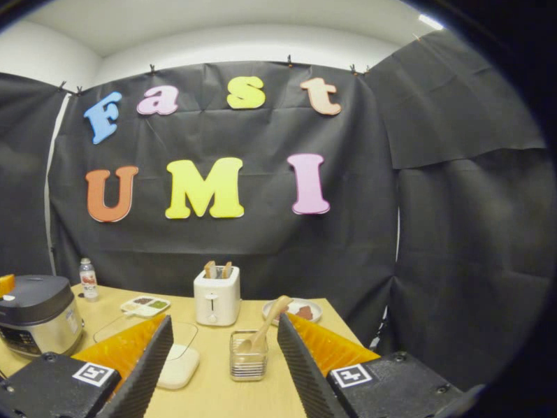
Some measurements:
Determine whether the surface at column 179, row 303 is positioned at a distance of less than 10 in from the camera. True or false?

False.

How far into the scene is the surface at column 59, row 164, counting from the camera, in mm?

783

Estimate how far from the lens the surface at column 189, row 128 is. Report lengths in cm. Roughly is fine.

99

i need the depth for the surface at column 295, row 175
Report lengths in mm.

1007

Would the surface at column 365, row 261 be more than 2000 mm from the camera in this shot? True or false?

False.

